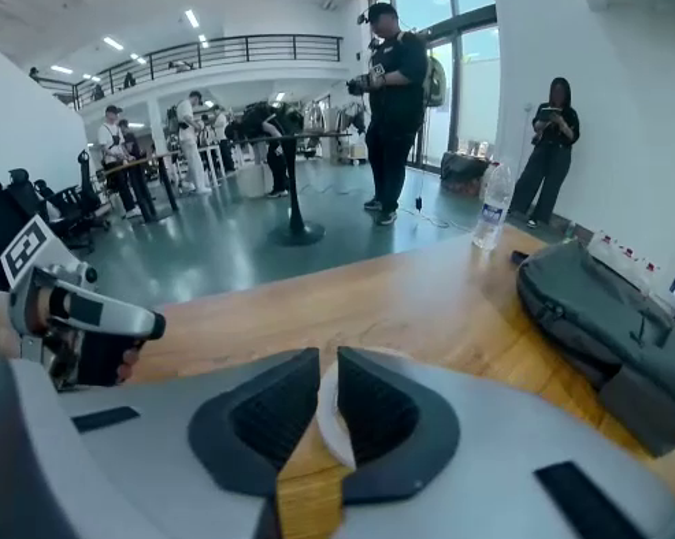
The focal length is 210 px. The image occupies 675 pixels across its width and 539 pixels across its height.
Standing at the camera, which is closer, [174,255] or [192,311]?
[192,311]

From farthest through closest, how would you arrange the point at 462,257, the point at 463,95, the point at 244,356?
the point at 463,95 → the point at 462,257 → the point at 244,356

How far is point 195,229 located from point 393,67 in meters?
2.125

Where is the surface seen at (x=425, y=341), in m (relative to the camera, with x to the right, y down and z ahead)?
(0.120, 0.099, 0.271)

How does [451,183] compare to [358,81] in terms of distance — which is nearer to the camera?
[358,81]

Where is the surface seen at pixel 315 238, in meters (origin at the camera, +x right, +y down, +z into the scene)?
(-0.168, -0.237, 1.574)

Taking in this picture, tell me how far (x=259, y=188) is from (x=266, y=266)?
1.562m

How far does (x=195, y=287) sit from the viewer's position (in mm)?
1138

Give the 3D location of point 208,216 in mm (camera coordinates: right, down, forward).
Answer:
(-1396, -556, 1961)

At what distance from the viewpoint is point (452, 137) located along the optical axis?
2.465 meters

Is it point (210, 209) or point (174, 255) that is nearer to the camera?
point (174, 255)

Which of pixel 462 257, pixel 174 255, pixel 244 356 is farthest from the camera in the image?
pixel 174 255

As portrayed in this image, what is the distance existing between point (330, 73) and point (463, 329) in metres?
5.204

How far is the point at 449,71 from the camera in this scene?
2009mm

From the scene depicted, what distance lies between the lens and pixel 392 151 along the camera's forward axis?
4.276 ft

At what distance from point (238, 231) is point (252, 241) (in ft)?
0.842

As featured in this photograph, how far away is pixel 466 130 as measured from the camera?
88.01 inches

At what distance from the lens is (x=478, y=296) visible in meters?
0.331

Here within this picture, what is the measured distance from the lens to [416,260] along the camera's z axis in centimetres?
42.3

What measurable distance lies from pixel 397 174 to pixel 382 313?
140.4 cm

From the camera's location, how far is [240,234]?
5.437ft

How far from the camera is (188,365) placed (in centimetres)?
23.6

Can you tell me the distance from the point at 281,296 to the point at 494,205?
49.0 centimetres
